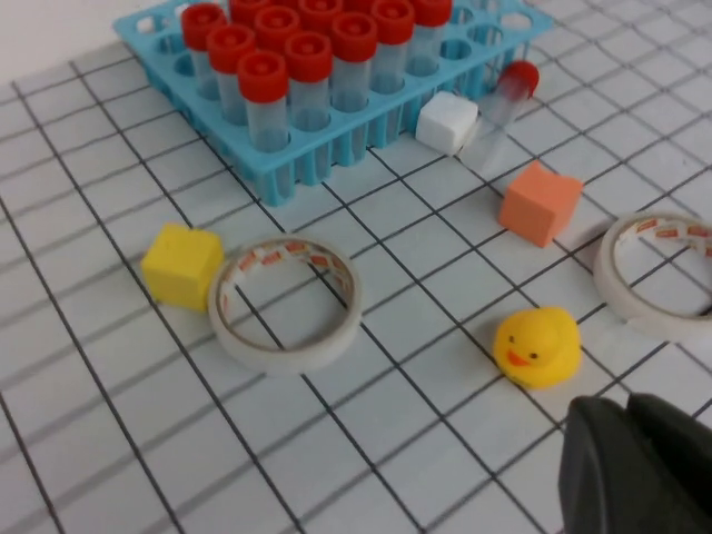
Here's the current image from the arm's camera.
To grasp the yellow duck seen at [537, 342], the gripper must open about five centimetres.
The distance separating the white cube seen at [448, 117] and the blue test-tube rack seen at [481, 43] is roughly nine centimetres.
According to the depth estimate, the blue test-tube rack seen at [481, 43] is fifty-five centimetres from the camera.
